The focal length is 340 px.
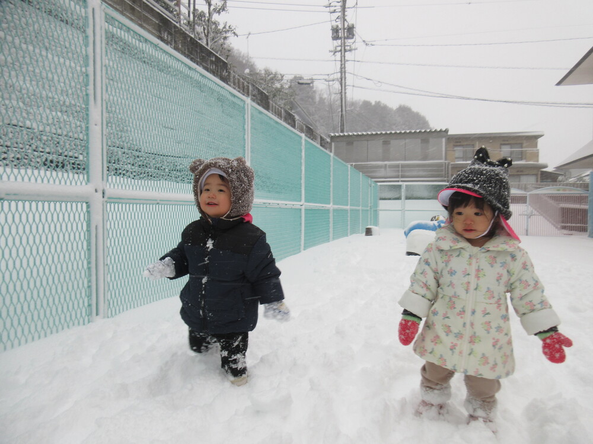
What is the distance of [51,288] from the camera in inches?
82.4

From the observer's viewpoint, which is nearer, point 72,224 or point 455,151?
point 72,224

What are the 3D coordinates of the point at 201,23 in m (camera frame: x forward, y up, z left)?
(14.93, 8.79, 4.18)

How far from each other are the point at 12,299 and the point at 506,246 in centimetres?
258

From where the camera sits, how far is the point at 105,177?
2365 millimetres

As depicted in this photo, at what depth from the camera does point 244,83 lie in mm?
8859

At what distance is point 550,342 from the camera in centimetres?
137

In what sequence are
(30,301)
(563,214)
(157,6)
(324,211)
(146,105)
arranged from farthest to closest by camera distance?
(563,214) > (157,6) > (324,211) > (146,105) > (30,301)

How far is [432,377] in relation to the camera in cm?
154

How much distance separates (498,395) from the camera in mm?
1680

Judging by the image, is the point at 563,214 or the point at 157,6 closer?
the point at 157,6

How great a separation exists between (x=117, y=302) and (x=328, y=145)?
21.2 meters

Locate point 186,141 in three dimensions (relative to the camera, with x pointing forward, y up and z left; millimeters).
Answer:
(3135, 745, 1020)

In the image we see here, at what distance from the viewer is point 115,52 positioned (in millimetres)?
2443

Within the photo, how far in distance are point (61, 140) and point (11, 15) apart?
68cm

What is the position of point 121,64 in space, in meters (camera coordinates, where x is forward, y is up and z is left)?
(2.49, 1.16, 1.29)

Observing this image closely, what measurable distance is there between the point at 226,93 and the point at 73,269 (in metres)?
2.43

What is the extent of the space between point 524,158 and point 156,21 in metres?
30.2

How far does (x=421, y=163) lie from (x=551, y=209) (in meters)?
12.9

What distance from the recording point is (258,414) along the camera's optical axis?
58.4 inches

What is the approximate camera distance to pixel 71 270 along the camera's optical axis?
2.19 meters

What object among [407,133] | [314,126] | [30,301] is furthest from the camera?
[314,126]

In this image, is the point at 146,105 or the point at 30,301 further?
the point at 146,105
